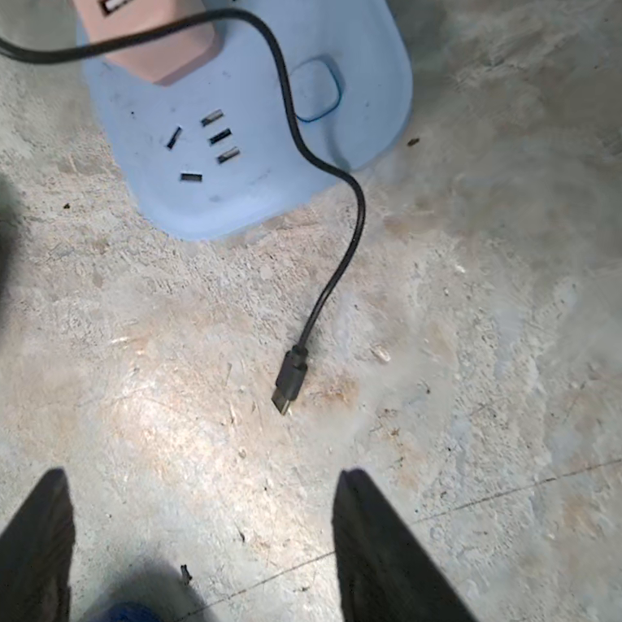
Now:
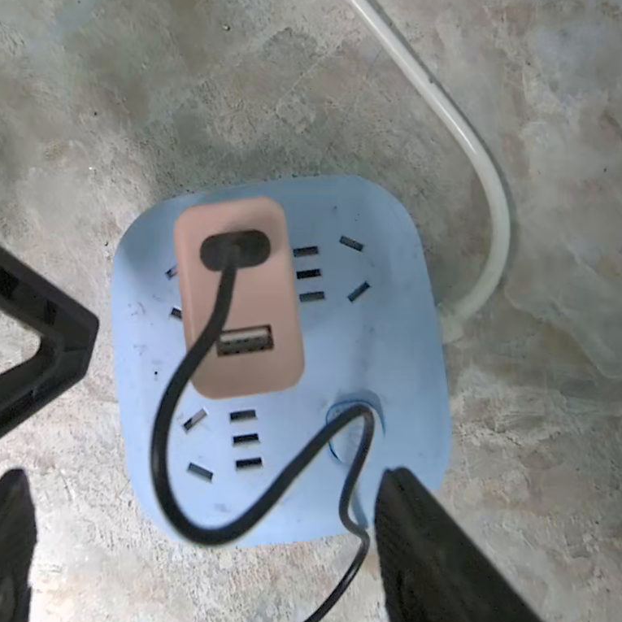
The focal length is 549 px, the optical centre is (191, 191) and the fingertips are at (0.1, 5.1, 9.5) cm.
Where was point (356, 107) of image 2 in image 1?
out of view
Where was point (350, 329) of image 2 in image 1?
[283, 5]
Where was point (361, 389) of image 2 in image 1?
[309, 53]
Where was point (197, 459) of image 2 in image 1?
[186, 168]
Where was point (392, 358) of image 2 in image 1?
[329, 14]
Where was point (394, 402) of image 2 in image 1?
[344, 52]
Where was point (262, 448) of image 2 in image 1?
[236, 138]
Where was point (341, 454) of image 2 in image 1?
[302, 114]
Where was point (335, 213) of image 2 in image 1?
out of view
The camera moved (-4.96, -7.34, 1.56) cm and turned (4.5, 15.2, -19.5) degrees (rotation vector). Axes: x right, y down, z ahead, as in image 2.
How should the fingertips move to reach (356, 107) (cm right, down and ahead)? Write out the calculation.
Match in image 1: out of view, so can't triangulate
Estimated depth ≈ 20.0 cm
Right of the camera ≈ 6.0 cm
Down from the camera ≈ -2.8 cm
From the fingertips = (right, down, depth) - fingertips = (6.0, -2.8, 20.0) - (0.1, 5.1, 9.5) = (5.9, -7.9, 10.5) cm
If I closed now, would that point be between the fingertips? no
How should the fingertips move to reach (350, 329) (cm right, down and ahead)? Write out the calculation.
Match in image 1: (283, 5)
Lens distortion: small, but non-square pixels can throw off triangulation
Estimated depth ≈ 16.2 cm
Right of the camera ≈ 4.7 cm
Down from the camera ≈ 3.8 cm
From the fingertips = (right, down, depth) - fingertips = (4.7, 3.8, 16.2) - (0.1, 5.1, 9.5) = (4.6, -1.3, 6.7) cm
If I closed now, would that point be between the fingertips? no
